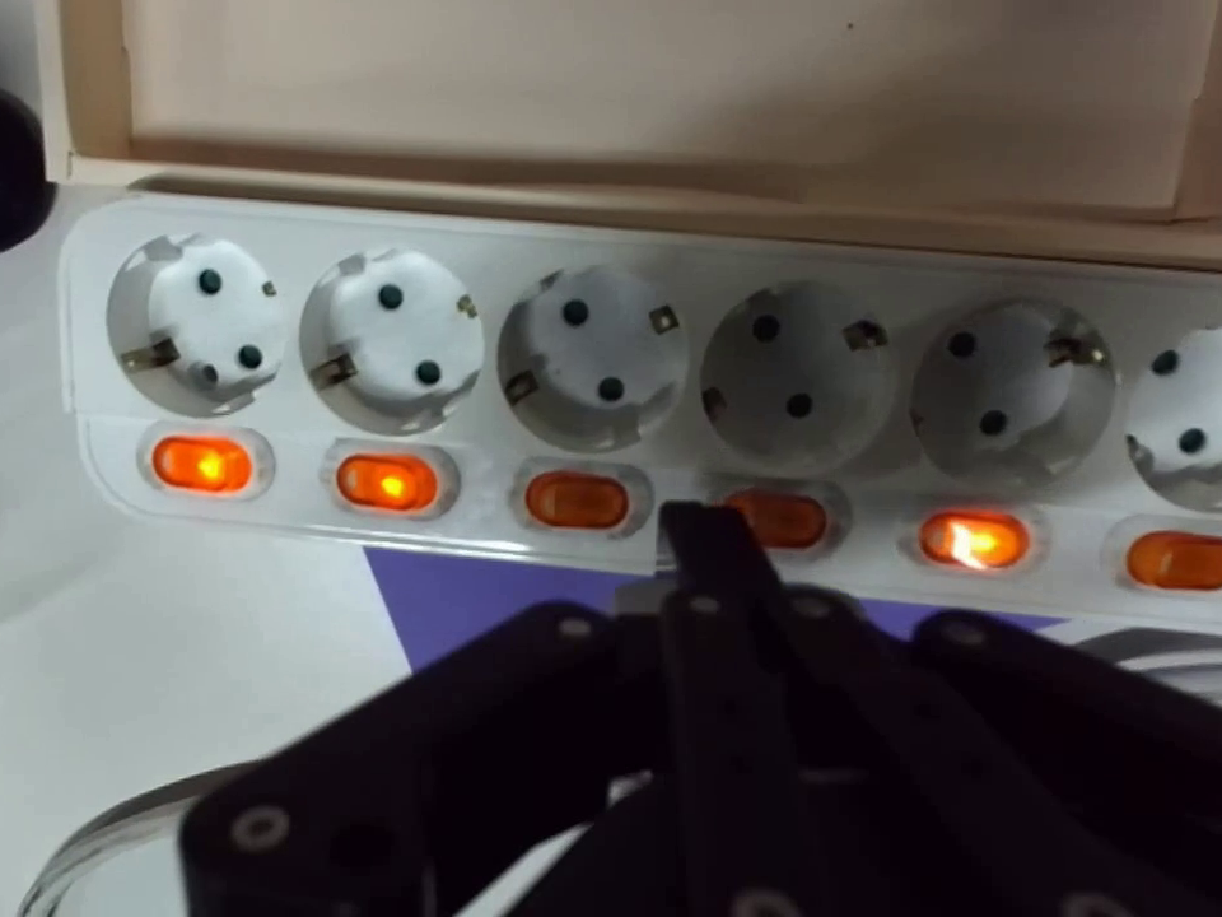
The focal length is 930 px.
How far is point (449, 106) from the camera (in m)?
0.218
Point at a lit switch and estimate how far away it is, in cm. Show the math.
Location: (974, 539)
Edge pixels: (918, 535), (1029, 544)
Apparent size = √((1029 − 918)² + (544 − 535)²) = 111 px
True size ≈ 2.3 cm
Distance = focal length × true size ÷ apparent size = 930 × 2.3 ÷ 111 = 19.3 cm
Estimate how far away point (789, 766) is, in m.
0.089
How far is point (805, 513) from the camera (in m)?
0.198
